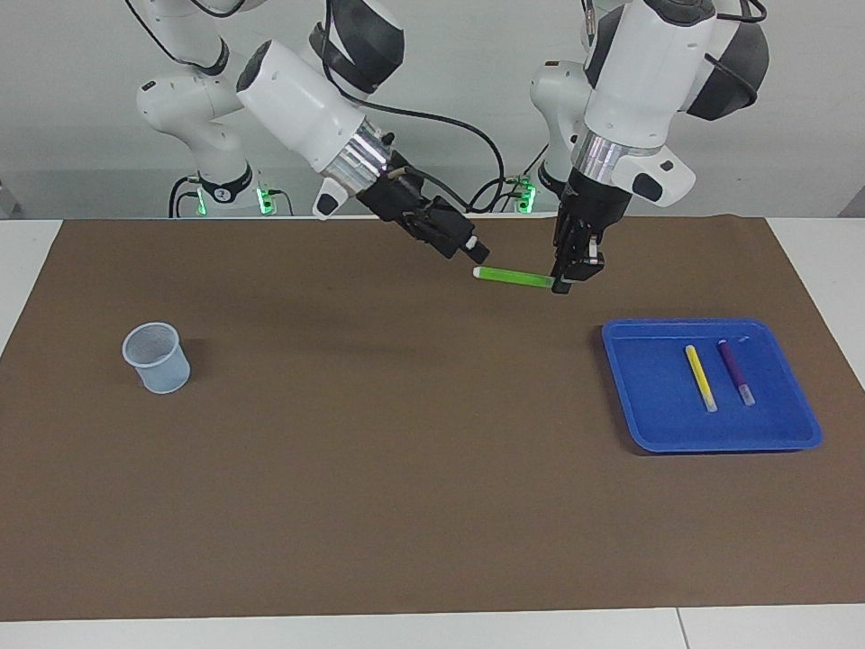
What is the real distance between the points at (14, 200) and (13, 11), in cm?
70.9
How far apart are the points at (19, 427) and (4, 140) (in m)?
1.27
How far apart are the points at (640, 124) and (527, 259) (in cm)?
63.3
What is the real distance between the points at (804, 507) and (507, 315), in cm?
57.1
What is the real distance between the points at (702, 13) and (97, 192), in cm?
197.3
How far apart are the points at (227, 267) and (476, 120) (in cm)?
102.1
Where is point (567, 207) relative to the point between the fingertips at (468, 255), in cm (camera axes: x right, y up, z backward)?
10.5, 4.5, 8.6
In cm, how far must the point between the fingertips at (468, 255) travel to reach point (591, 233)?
16.0
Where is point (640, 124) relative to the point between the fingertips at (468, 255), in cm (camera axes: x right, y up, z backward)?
14.9, 10.7, 18.1
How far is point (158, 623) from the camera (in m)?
0.77
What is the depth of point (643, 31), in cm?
50.3
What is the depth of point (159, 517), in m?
0.86
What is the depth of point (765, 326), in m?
1.07
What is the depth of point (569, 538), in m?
0.85
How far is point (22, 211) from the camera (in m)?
1.98
